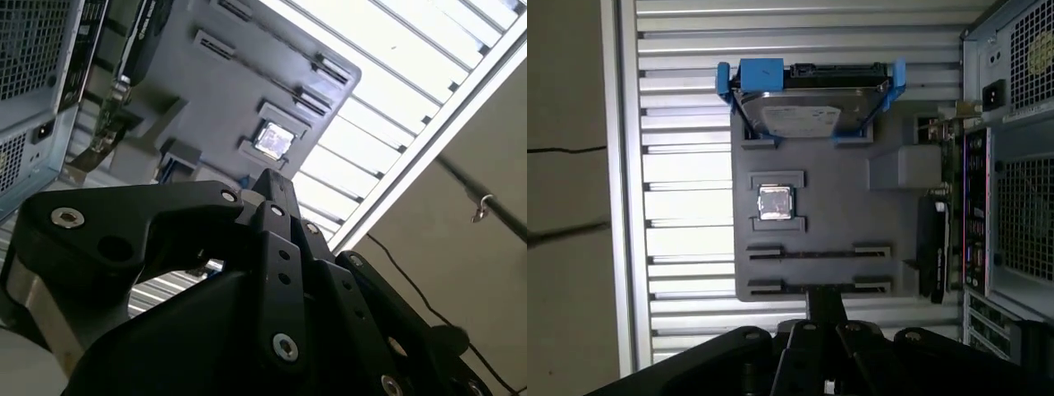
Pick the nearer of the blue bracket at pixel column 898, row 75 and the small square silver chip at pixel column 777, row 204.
Between the blue bracket at pixel column 898, row 75 and the small square silver chip at pixel column 777, row 204, the one closer to the camera is the blue bracket.
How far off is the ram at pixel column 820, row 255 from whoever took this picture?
Seen from the camera, the ram at pixel column 820, row 255 lies at a depth of 36.5 cm.
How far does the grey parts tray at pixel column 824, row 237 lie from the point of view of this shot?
The distance between the lens and the grey parts tray at pixel column 824, row 237 is 36.8 cm.
